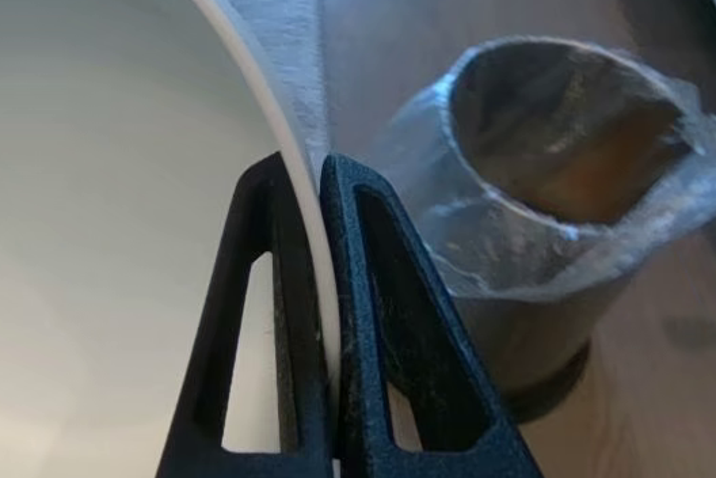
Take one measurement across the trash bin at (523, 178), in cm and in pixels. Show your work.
Actual span ~ 20.6 cm
Edges: (423, 89), (630, 273)
Span in pixels = sqrt((630 - 423)**2 + (273 - 89)**2) = 277 px
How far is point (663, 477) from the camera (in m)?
0.82
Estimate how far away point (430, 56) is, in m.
1.16
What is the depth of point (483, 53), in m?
0.74
